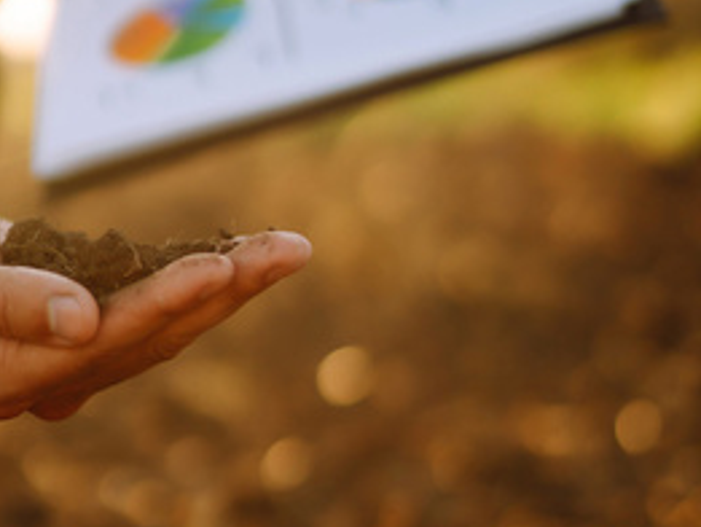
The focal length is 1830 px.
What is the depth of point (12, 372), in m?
0.57
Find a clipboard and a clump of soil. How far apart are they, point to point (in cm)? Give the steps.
Clipboard: pixel (334, 1), depth ≈ 89.9 cm
Clump of soil: pixel (98, 254), depth ≈ 57.8 cm
Gap in the image plane ≈ 16.8 cm
Depth gap = 89.9 - 57.8 = 32.1 cm
Total distance = sqrt(gap in the image plane^2 + depth gap^2) = sqrt(16.8^2 + 32.1^2) = 36.2 cm
